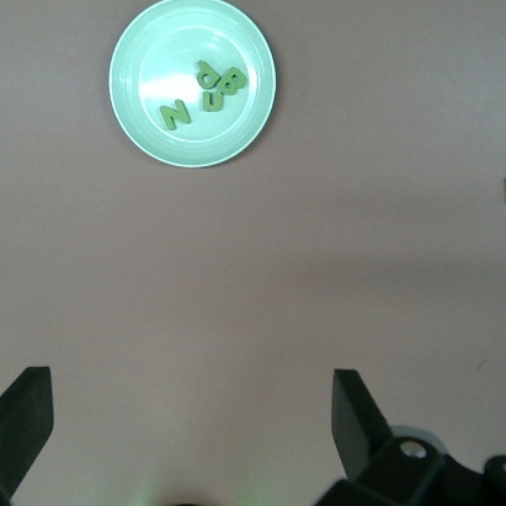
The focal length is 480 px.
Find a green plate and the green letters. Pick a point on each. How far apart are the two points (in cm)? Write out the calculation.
Green plate: at (156, 63), depth ≈ 58.6 cm
Green letters: at (207, 95), depth ≈ 58.6 cm
Difference across the image ≈ 7.4 cm
Depth difference = 58.6 - 58.6 = 0.0 cm
Straight-line distance = √(difference across the image² + depth difference²) = √(7.4² + 0.0²) = 7.4 cm
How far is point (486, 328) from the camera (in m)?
0.618
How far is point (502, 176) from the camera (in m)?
0.585
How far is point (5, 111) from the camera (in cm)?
60.9
